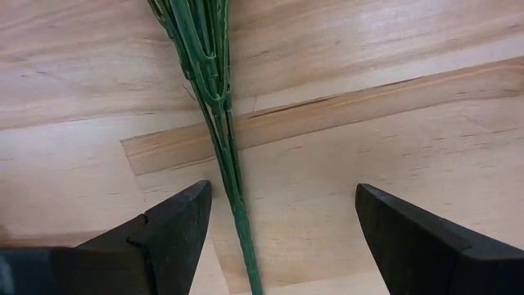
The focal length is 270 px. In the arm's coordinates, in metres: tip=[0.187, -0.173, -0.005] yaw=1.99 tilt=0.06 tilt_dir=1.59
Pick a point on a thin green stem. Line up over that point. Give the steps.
Thin green stem: at (233, 172)
Spot straight below the gripper: (287, 192)
Error right in the image ≈ -0.022 m
Error up in the image ≈ 0.011 m
Image right, in the arm's axes = (cos(yaw), sin(yaw)) = (cos(1.99), sin(1.99)) = (-0.407, 0.913)
Image up, in the arm's axes = (-sin(yaw), cos(yaw)) = (-0.913, -0.407)
Move = error right × image right + error up × image up = -0.022 × (-0.407, 0.913) + 0.011 × (-0.913, -0.407) = (-0.001, -0.025) m
Goal = tip + move = (0.187, -0.173) + (-0.001, -0.025) = (0.186, -0.198) m
Length of the move = √((-0.001)² + (-0.025)²) = 0.025 m
Lined up before the move (within 0.02 m)? 0.025 ≥ 0.02, so no
